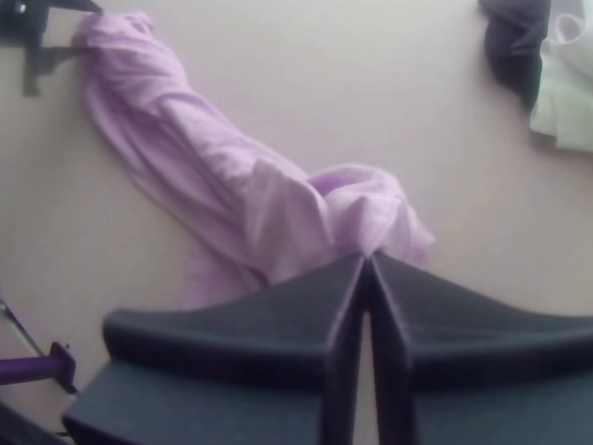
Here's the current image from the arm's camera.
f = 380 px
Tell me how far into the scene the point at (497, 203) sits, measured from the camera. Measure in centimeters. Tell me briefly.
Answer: The point at (497, 203) has a depth from the camera of 30.4 centimeters.
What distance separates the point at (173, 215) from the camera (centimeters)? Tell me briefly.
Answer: From the viewpoint of this photo, the point at (173, 215) is 37.5 centimeters away.
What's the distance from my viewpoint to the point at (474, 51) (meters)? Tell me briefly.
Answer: The point at (474, 51) has a depth from the camera of 0.329 meters.
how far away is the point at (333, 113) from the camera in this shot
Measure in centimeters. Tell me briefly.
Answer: Measured from the camera, the point at (333, 113) is 35.3 centimeters away.
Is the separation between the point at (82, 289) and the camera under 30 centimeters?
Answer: no
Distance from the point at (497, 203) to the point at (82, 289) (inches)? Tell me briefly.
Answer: The point at (82, 289) and the point at (497, 203) are 18.0 inches apart.
